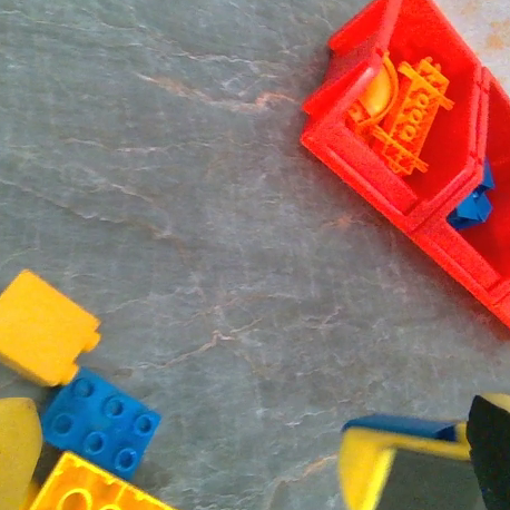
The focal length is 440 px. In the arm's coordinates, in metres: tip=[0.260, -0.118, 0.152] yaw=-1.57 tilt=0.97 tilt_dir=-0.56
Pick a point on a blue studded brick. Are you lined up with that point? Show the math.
Blue studded brick: at (100, 420)
Where the gripper would land if lowered straight down: (79, 410)
Error right in the picture ≈ 0.009 m
Error up in the picture ≈ -0.004 m
Picture right, in the arm's axes = (cos(yaw), sin(yaw)) = (cos(-1.57), sin(-1.57)) = (0.001, -1.000)
Picture up, in the arm's axes = (-sin(yaw), cos(yaw)) = (1.000, 0.001)
Move = error right * picture right + error up * picture up = 0.009 * (0.001, -1.000) + (-0.004) * (1.000, 0.001) = (-0.004, -0.009) m
Target = tip + move = (0.260, -0.118) + (-0.004, -0.009) = (0.256, -0.127) m
Length of the move = sqrt((-0.004)^2 + (-0.009)^2) = 0.010 m
Lined up (within 0.02 m)? 0.010 < 0.02, so yes
